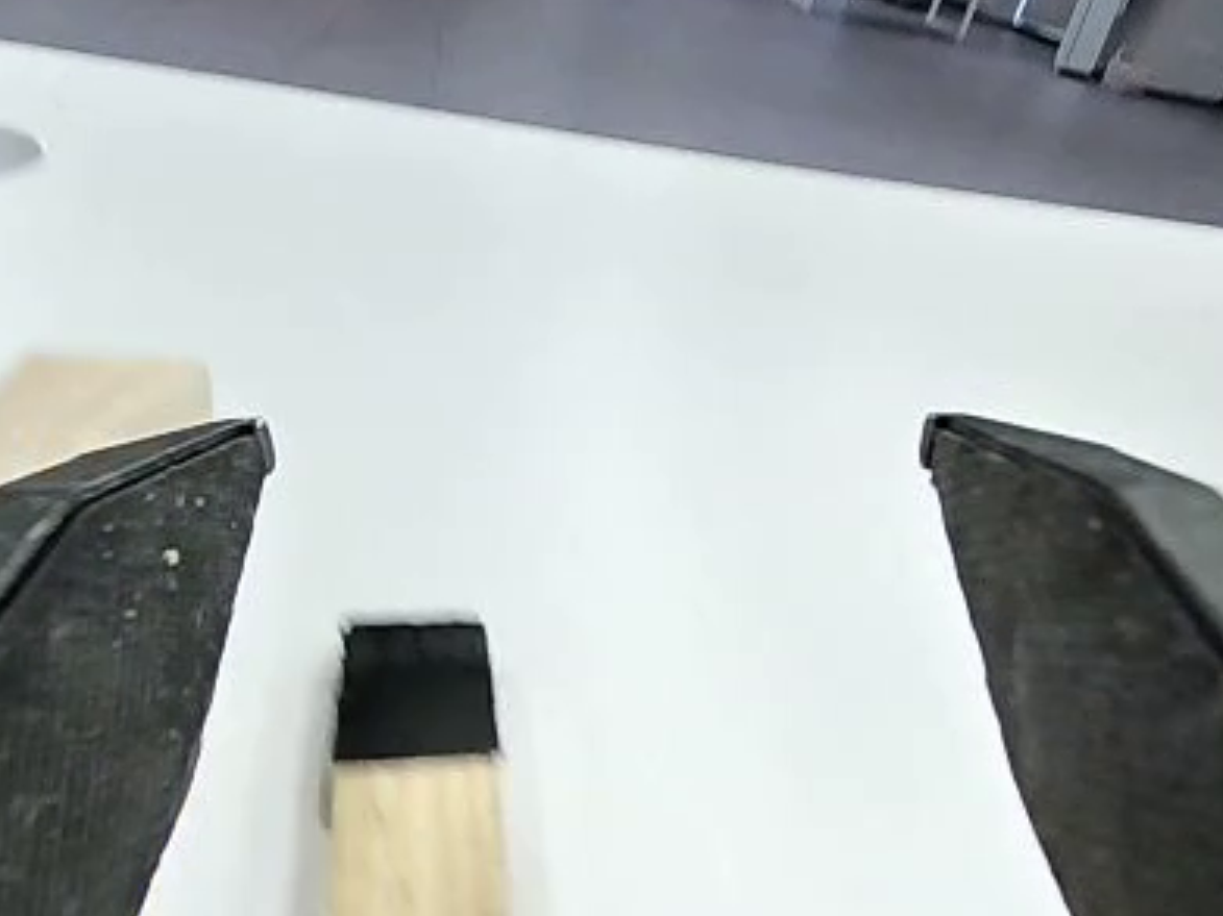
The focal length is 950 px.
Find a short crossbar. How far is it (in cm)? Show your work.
Pixel: (408, 895)
Opposite edges: (326, 848), (505, 848)
Size in the image = 505 - 326 = 179 px
Real size ~ 2.5 cm
Distance = focal length * real size / size in the image = 950 * 2.5 / 179 = 13.3 cm
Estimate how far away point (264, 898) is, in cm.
13.4
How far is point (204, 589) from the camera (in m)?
0.086
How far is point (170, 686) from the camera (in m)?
0.079
